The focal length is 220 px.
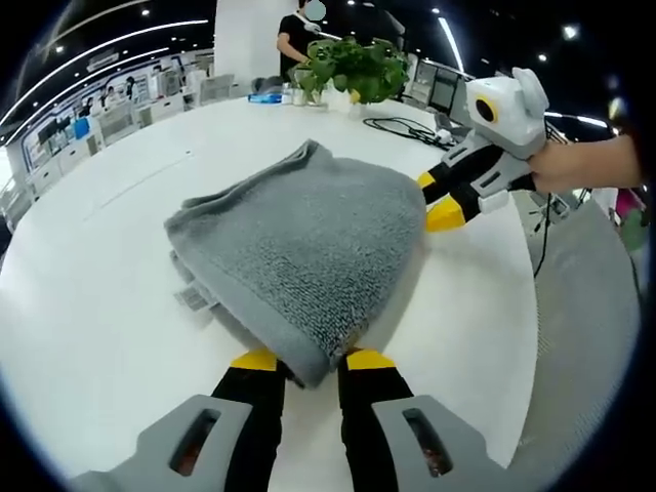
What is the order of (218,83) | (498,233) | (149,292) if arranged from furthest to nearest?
(218,83), (498,233), (149,292)

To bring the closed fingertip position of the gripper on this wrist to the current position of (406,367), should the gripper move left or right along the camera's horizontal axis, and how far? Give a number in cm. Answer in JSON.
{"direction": "right", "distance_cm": 6.0}

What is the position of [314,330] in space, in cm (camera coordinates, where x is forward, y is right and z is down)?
(9.8, -0.3, 3.8)

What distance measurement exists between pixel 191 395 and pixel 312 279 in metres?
0.109

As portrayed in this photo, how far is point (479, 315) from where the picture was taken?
0.153m

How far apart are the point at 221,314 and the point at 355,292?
93mm

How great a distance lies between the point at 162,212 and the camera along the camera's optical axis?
0.675 feet

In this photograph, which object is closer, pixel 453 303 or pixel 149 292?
pixel 149 292

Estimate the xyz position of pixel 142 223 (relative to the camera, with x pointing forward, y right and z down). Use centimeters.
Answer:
(19.0, -20.7, -3.0)

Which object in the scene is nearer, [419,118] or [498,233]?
[498,233]

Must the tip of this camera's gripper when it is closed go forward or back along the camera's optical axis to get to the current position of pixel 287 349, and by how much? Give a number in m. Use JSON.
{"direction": "back", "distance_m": 0.034}

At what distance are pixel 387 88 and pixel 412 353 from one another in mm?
669

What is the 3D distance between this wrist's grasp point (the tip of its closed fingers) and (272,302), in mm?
37

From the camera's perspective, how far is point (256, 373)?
0.078 meters

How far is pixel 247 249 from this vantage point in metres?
0.132

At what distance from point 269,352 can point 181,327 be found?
0.079m

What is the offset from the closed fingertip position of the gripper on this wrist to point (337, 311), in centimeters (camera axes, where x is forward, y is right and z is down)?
(-1.7, 1.1, -1.9)

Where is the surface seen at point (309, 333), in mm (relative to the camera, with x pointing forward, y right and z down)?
(96, -5, 39)

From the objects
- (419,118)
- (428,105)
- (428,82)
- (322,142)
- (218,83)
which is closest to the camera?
(322,142)

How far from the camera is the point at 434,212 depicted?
0.590ft

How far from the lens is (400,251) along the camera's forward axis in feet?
0.473

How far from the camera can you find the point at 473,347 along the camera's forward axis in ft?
0.430

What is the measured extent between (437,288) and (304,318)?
0.131 m

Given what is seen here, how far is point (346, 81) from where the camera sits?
0.489 m

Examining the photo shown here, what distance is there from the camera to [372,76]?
46.8 cm

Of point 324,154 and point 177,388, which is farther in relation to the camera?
point 324,154

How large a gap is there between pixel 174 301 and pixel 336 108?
2.447 feet
